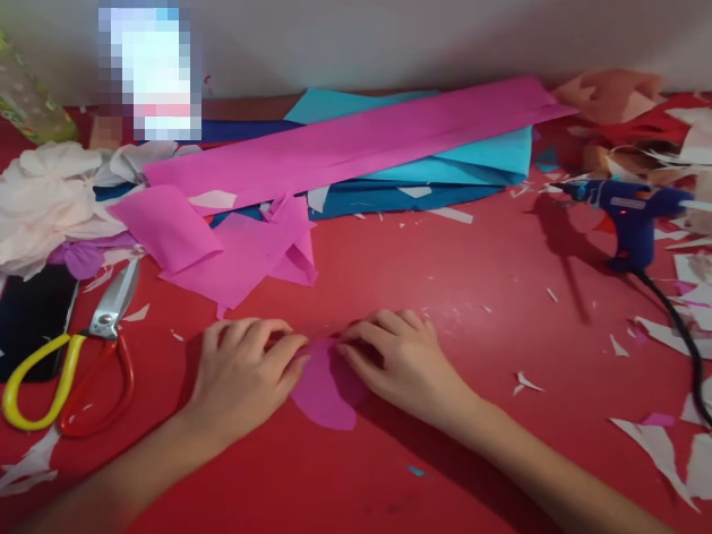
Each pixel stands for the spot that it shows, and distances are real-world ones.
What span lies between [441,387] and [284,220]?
243mm

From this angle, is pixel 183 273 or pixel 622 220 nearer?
pixel 183 273

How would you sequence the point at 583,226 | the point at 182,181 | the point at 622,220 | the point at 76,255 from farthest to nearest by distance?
the point at 583,226 > the point at 622,220 > the point at 182,181 > the point at 76,255

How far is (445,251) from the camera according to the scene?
0.415 meters

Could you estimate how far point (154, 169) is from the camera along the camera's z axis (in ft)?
1.159

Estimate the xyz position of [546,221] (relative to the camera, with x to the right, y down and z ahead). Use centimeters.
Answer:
(20.2, -6.7, 46.2)

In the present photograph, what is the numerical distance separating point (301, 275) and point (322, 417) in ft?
0.549

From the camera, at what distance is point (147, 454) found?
0.742ft

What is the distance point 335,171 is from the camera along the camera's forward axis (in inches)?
16.11

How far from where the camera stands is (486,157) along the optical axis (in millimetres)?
442

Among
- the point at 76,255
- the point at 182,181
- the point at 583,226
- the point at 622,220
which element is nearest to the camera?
the point at 76,255

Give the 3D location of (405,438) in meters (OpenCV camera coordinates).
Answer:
(0.036, 0.184, 0.312)

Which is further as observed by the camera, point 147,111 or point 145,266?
point 147,111

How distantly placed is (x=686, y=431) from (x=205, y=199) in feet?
1.670

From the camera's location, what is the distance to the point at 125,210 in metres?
0.335

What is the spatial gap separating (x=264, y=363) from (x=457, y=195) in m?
0.331

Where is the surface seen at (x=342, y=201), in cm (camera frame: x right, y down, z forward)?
(-1.8, -9.9, 41.3)

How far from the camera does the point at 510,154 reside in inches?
17.77

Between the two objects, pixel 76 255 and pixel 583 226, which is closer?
pixel 76 255

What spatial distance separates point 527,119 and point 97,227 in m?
0.504

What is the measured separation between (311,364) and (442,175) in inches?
12.32

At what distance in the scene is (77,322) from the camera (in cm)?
28.6

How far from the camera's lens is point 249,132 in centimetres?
39.5
